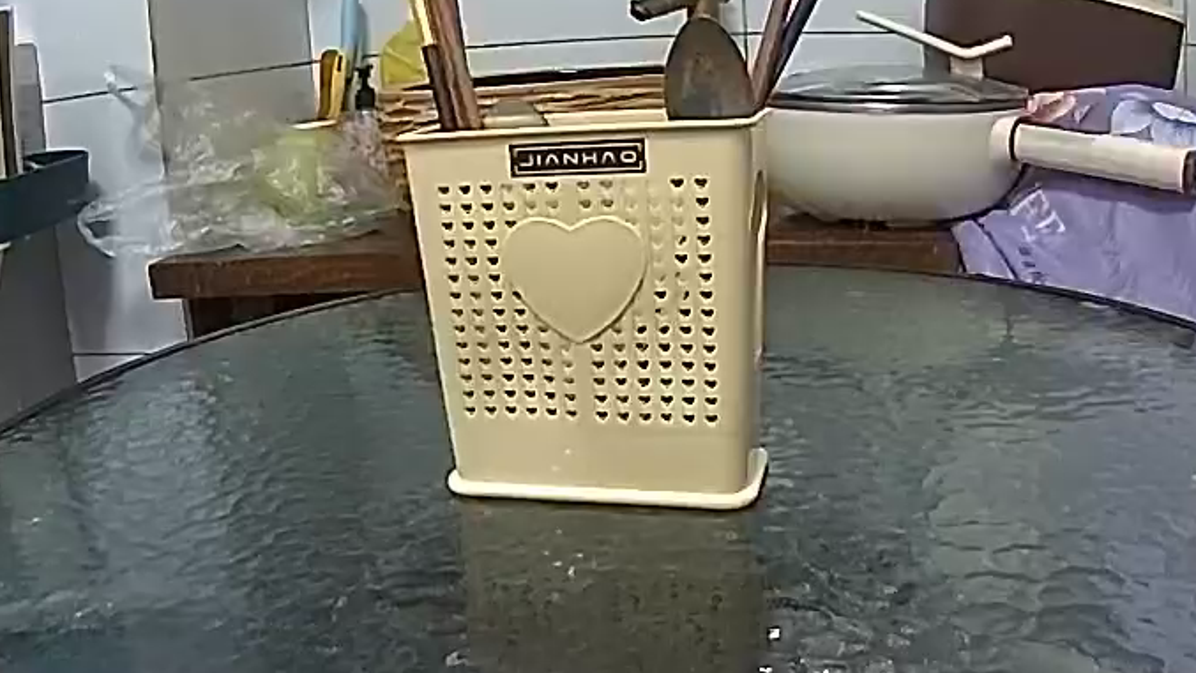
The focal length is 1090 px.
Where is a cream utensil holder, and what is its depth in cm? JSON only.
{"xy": [592, 265], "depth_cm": 41.8}
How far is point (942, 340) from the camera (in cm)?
65.2
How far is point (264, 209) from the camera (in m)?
1.111
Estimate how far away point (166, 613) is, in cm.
38.3
